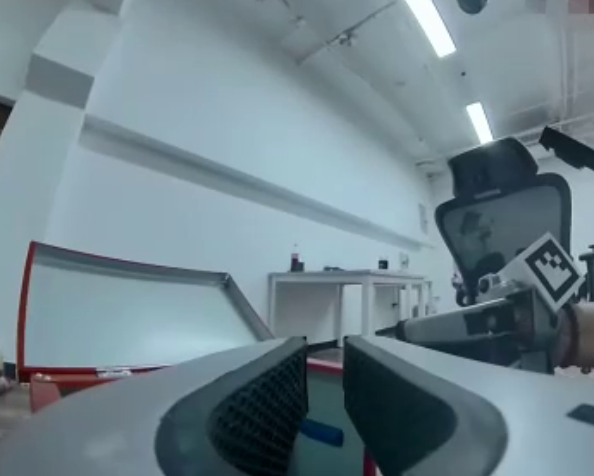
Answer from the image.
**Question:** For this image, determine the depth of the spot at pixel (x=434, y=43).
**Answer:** 1.83 m.

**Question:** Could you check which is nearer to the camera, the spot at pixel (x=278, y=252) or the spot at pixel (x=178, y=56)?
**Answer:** The spot at pixel (x=178, y=56).

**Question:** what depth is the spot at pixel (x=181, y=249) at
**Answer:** 1.76 m.

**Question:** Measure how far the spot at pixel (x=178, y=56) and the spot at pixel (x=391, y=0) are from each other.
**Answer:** 2.06 m.

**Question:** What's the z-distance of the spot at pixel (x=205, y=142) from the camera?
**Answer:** 1.78 m.

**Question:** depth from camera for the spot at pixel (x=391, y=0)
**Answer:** 1.84 m.

